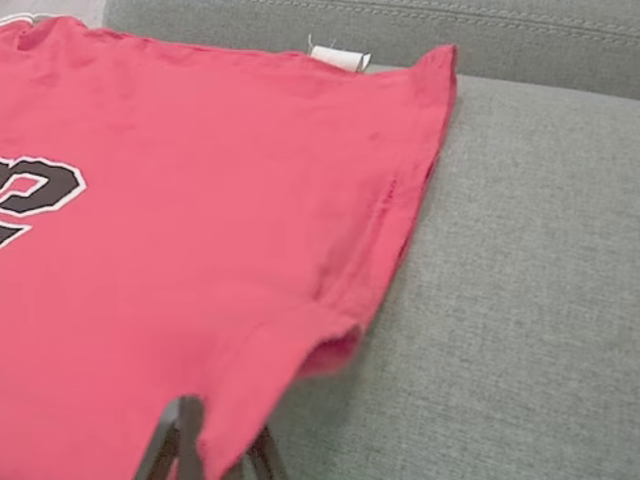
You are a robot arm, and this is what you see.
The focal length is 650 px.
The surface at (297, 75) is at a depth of 36cm.
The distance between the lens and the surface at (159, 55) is 38cm.
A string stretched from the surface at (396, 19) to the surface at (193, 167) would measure 27cm.
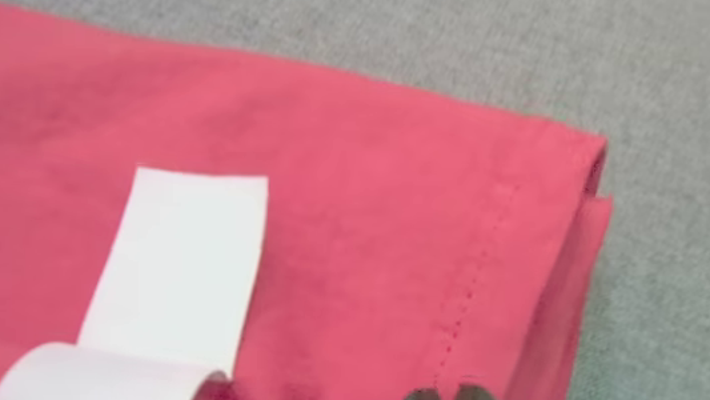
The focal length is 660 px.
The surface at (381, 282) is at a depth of 13cm.
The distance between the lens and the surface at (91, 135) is 15cm.
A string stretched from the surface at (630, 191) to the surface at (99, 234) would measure 12cm.
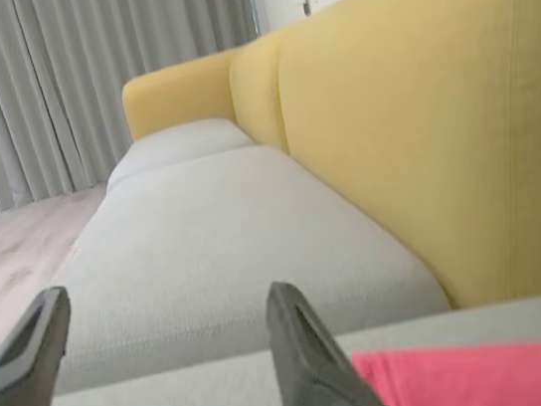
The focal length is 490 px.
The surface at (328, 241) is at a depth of 68cm.
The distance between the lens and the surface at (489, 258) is 58cm.
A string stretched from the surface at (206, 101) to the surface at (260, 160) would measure 154cm.
